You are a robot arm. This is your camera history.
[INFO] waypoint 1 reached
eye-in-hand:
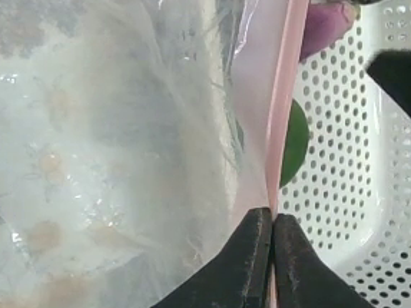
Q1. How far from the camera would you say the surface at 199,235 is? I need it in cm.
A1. 39.7 centimetres

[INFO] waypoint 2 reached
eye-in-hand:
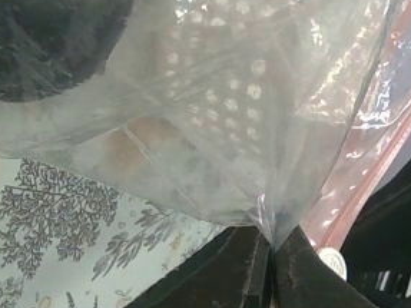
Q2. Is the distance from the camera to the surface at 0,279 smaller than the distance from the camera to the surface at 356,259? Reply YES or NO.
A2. NO

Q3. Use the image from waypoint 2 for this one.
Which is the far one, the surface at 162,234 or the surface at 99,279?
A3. The surface at 162,234

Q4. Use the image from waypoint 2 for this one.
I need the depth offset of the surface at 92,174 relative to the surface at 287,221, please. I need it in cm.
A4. 14.7 centimetres

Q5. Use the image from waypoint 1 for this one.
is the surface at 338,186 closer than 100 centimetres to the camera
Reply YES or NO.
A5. YES

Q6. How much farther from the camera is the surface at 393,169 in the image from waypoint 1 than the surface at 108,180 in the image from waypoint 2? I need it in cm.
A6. 19.6 centimetres

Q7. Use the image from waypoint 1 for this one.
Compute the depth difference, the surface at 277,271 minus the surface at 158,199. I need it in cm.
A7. -27.2 centimetres

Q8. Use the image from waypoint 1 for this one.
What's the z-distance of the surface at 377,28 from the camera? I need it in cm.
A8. 45.2 centimetres

